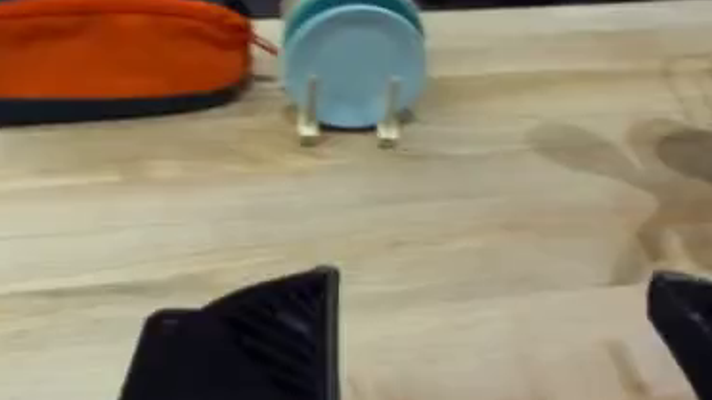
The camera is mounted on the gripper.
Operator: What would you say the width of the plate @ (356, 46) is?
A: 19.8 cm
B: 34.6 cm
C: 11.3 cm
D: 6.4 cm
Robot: C
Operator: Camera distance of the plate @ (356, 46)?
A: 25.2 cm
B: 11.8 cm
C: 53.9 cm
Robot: C
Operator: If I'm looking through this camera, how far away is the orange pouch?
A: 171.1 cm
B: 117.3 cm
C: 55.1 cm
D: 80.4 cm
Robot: C
